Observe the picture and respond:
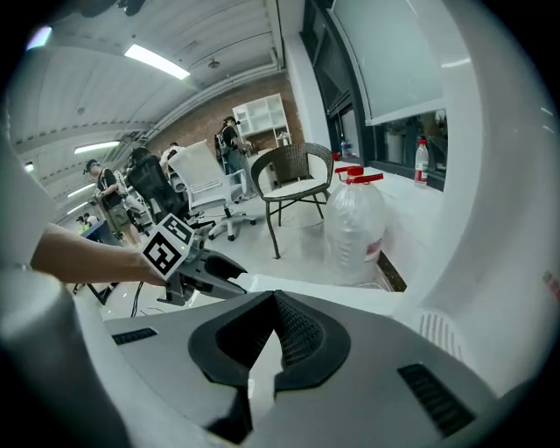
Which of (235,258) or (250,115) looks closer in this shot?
(235,258)

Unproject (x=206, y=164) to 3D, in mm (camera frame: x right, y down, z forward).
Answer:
(-587, -468, 934)

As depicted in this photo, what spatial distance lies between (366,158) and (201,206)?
1.53 metres

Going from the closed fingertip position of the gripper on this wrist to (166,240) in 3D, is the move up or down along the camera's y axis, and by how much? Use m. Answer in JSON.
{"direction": "up", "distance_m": 0.029}

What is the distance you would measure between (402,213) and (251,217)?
1.29 m

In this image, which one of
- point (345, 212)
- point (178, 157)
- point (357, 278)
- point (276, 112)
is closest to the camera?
point (345, 212)

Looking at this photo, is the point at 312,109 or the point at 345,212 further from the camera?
the point at 312,109

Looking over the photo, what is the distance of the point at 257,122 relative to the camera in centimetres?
236.0

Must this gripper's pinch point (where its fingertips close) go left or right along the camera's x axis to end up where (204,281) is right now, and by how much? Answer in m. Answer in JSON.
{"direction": "left", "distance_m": 0.114}

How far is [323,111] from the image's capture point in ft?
5.00

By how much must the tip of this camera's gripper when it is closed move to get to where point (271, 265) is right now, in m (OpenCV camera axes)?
(-0.044, 0.222, 0.734)

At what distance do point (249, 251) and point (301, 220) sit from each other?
1.802 feet

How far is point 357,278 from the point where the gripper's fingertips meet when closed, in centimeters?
59.7

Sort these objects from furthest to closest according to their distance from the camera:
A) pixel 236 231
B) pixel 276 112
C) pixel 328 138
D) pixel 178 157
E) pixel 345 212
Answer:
pixel 276 112 > pixel 328 138 > pixel 236 231 > pixel 178 157 > pixel 345 212

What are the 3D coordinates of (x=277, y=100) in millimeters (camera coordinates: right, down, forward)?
(-34, -2506, 2123)

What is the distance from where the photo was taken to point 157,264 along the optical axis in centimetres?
15.6

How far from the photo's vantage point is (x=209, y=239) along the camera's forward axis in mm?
1335

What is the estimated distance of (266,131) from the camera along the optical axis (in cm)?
252.5

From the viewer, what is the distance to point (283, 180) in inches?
40.04

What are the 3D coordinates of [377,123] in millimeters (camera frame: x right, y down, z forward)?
(772, -785, 755)

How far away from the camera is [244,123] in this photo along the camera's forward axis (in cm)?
234.5

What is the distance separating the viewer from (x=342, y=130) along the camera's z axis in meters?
1.56

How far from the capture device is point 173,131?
2.58 meters

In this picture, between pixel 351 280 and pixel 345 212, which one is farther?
pixel 351 280

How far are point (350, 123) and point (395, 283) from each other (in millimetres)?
1746

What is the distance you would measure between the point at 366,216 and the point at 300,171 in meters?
0.69

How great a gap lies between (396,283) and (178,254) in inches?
29.52
